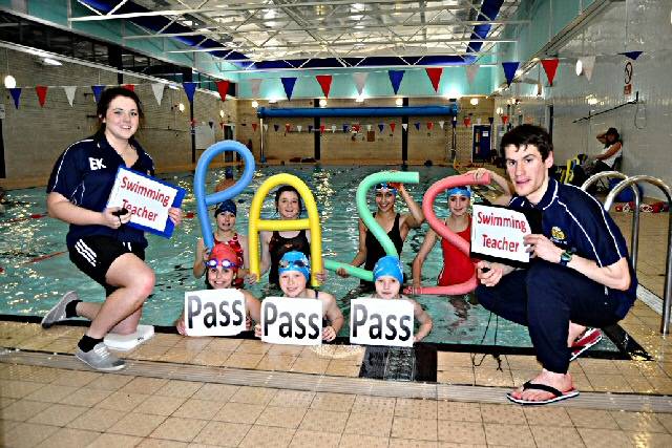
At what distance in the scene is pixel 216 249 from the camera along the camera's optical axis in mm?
3832

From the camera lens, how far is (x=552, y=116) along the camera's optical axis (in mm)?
16906

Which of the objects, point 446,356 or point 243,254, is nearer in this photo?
point 446,356

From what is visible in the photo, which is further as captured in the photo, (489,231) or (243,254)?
(243,254)

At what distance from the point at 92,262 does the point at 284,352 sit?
1218 mm

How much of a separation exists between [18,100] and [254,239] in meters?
14.6

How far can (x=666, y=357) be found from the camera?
10.2ft

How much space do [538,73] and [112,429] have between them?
19.8 m

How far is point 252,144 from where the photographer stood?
34.2 metres

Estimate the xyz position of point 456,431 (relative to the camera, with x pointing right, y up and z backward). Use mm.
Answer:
(521, -900, -2324)

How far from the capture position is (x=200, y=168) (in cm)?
412

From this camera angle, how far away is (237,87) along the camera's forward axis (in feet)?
110

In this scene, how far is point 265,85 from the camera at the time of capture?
33062 millimetres

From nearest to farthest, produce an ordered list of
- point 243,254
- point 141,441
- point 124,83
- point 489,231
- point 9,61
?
point 141,441
point 489,231
point 243,254
point 9,61
point 124,83

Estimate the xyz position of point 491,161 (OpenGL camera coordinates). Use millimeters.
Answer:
(7302, 2951, -25141)

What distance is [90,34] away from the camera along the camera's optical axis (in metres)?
18.6

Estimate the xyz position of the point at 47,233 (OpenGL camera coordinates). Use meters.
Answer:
(-4.64, -0.15, -8.64)

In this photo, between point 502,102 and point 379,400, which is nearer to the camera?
point 379,400

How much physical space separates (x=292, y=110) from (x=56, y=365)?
98.5 feet

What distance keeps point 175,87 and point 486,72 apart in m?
17.4

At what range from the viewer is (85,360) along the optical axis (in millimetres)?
3059

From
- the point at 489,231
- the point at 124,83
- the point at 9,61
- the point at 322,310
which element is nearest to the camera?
the point at 489,231

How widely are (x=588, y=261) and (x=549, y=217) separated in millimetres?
285
